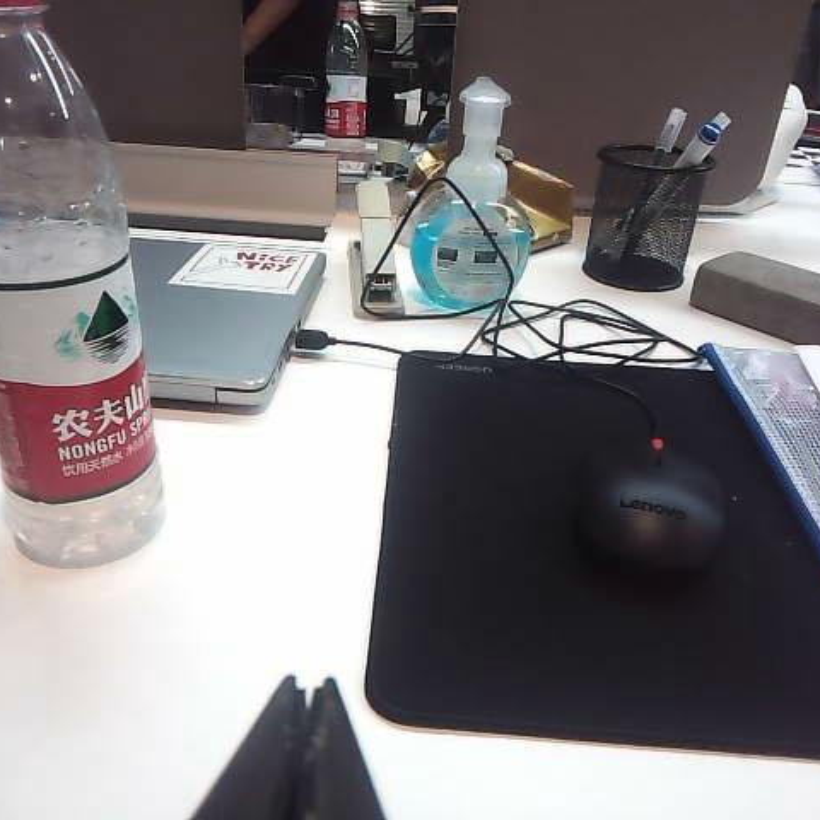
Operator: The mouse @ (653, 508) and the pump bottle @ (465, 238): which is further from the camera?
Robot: the pump bottle
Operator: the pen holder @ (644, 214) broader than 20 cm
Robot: nope
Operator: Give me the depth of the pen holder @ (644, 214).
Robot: 61.8 cm
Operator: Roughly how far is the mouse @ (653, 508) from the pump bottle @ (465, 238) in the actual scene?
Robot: 28.4 cm
